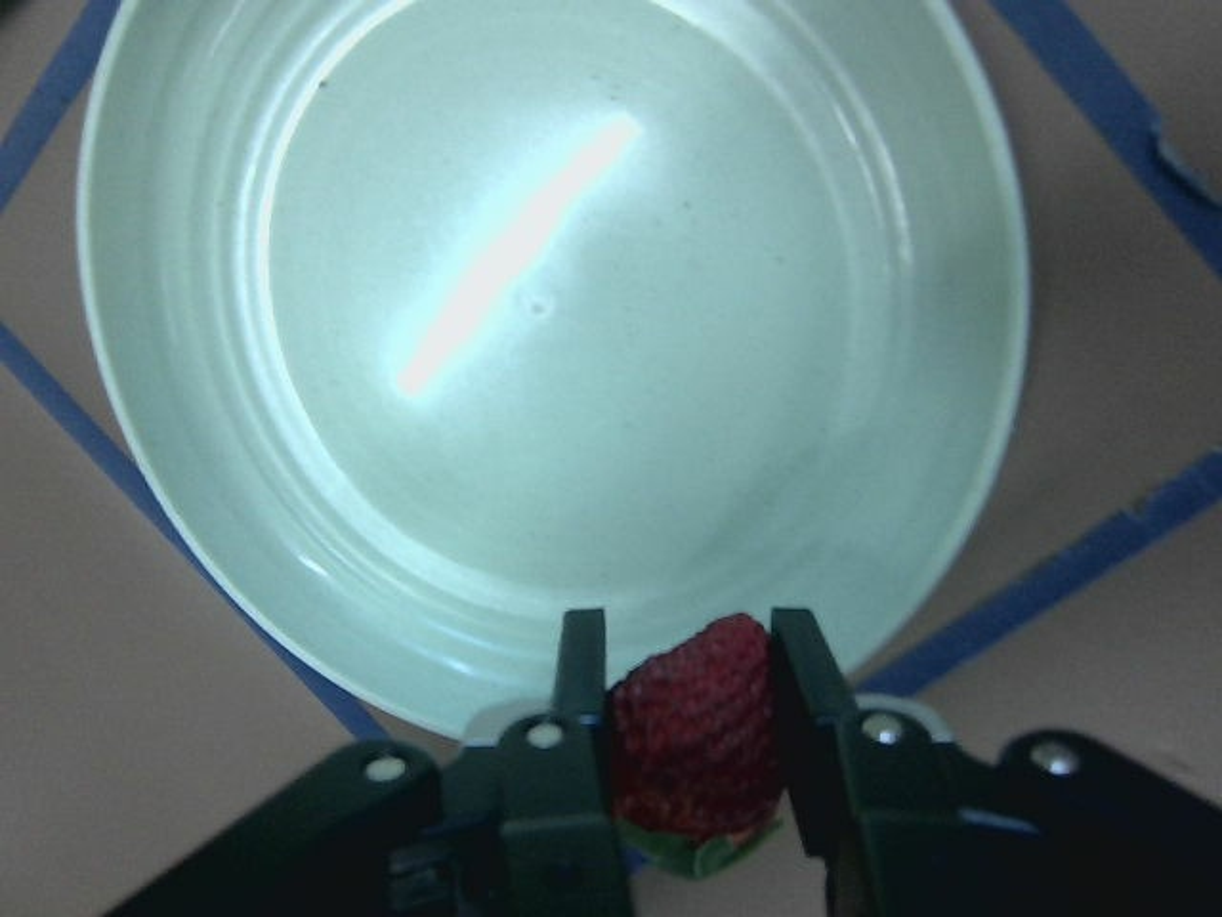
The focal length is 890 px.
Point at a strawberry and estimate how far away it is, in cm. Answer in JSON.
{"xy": [694, 749], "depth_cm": 11.0}
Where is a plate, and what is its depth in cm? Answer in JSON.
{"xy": [506, 314], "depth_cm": 20.1}
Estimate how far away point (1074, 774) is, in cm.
9.8
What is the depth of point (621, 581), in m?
0.21
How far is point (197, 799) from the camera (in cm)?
27.4
